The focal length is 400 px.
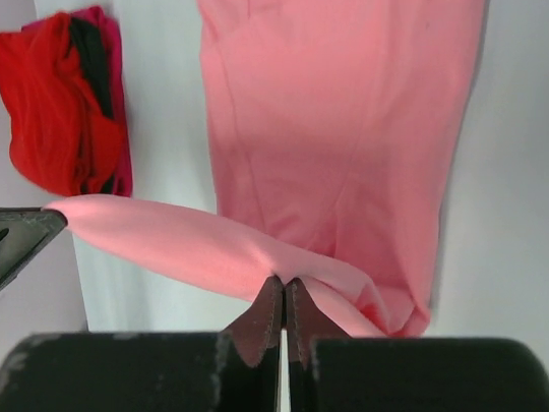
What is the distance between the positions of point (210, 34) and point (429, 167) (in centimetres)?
23.1

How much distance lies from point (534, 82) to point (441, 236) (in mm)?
104

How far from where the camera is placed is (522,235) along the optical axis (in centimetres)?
22.1

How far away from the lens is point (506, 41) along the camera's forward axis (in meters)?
0.21

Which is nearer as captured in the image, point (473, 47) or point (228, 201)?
point (473, 47)

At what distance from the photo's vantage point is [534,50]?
202 mm

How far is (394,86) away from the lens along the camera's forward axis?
0.25 metres

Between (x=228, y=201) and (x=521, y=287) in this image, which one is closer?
(x=521, y=287)

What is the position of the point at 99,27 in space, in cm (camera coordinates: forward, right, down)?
(45.3, -19.9, -20.2)

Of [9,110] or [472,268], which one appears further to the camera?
[9,110]

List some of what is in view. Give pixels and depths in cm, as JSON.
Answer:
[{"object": "shirt", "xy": [346, 95], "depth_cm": 27.6}]

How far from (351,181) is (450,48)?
108 mm

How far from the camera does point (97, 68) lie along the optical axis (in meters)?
0.45

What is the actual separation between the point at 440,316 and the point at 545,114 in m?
0.14

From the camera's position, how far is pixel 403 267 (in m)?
0.27

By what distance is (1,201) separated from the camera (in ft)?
2.20

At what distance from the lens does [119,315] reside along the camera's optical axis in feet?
2.17

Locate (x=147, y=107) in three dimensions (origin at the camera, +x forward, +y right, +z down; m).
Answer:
(0.472, -0.151, -0.116)
